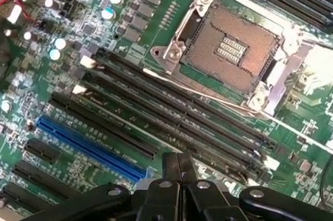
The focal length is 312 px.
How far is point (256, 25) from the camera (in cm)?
22.6
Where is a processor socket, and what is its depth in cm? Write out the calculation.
Pixel: (233, 44)
Opposite edges: (196, 29), (266, 69)
Apparent size = √((266 - 196)² + (69 - 29)²) = 81 px
True size ≈ 5.9 cm
Distance = focal length × true size / apparent size = 312 × 5.9 / 81 = 22.7 cm
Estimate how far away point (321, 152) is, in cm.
23.0
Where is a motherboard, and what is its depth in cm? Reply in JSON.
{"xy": [138, 52], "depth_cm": 23.3}
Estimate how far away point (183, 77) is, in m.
0.231
